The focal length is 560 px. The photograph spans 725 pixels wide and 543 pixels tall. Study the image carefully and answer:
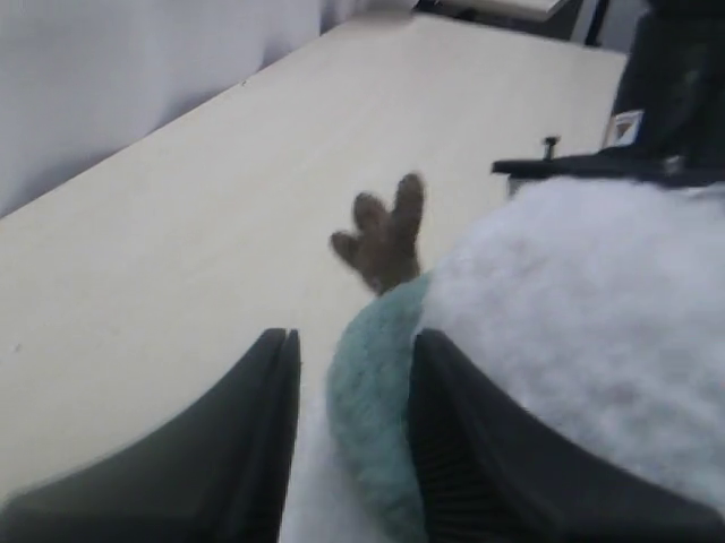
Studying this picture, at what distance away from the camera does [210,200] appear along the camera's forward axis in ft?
1.36

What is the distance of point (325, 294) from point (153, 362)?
0.350 ft

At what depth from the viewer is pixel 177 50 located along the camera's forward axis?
494 mm

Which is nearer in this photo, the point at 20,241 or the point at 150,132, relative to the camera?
the point at 20,241

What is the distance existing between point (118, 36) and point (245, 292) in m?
0.23

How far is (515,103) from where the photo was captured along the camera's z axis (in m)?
0.62

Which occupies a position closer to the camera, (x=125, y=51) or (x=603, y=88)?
(x=125, y=51)

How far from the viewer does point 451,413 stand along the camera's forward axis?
0.274ft

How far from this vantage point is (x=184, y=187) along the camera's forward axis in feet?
1.40

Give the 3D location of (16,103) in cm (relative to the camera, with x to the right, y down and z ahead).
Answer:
(-22.4, -9.3, 36.7)

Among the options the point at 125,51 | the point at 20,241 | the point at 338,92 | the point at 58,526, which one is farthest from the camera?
the point at 338,92

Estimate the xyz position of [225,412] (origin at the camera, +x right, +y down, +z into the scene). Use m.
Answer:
(-0.019, 0.023, 0.079)

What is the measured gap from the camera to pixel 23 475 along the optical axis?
24.1cm

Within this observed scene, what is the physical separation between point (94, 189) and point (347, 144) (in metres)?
0.21

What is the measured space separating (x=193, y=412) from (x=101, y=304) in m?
0.27

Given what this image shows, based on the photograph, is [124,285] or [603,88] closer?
[124,285]

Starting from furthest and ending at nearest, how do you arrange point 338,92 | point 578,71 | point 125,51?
point 578,71 → point 338,92 → point 125,51

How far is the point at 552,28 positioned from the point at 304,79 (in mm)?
549

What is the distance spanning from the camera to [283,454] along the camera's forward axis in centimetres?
10.2

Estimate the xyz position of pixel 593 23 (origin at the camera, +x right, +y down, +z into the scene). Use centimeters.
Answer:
(42.2, -40.5, 102.3)

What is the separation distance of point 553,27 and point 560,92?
37.0 centimetres

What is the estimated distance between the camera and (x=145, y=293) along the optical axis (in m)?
0.33

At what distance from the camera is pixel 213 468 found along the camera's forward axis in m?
0.06
